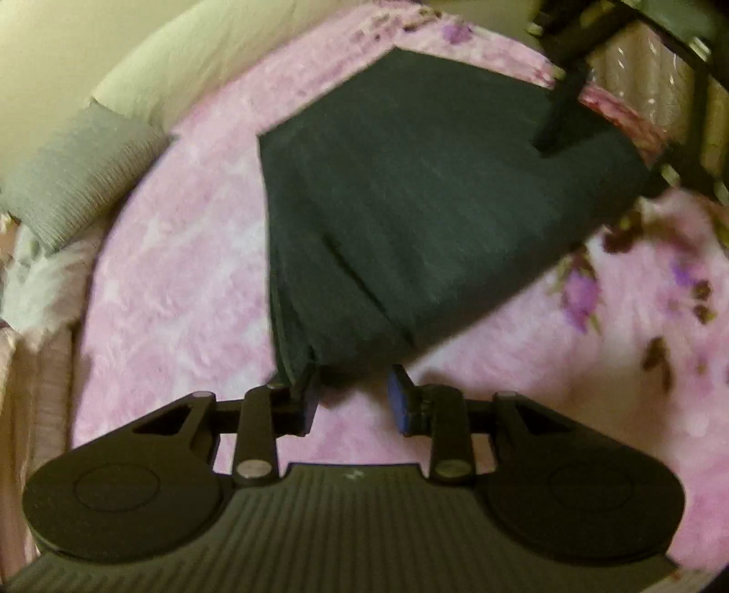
**Please report the distance between the lens and the pale cream pillow at pixel (219, 59). Report lengths in m. Roughly is fine.**
~0.66 meters

**Tell me the distance from the viewpoint to the grey ribbed pillow at pixel (78, 183). Report lengths in m. Roughly is fine.**
~0.53 meters

**How much is the distance from the pale cream pillow at pixel (219, 59) to the grey ribbed pillow at pixel (78, 183)? Report lengths in m. Roughly is fine.**
~0.45 meters

**what depth is point (89, 355) at
Report lengths in m. Roughly is fine.**
~0.44 meters

**In this picture, how far from the camera is point (259, 305)? Report lengths in m. Roughly is fine.**
~0.30 meters

